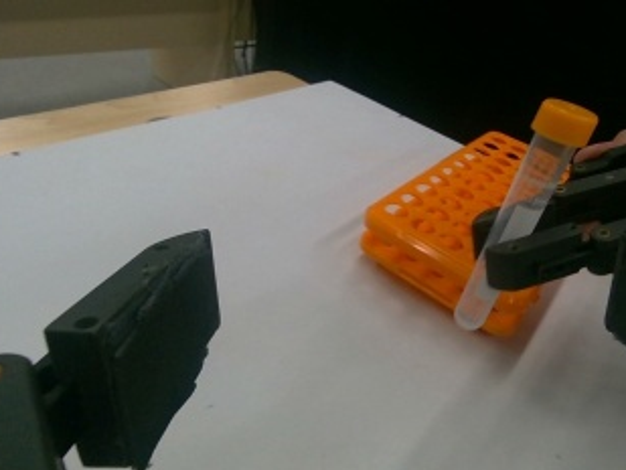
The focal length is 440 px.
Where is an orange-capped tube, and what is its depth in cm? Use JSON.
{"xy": [564, 122], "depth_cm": 16.0}
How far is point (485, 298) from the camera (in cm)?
20.6
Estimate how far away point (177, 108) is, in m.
0.510
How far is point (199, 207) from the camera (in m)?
0.349
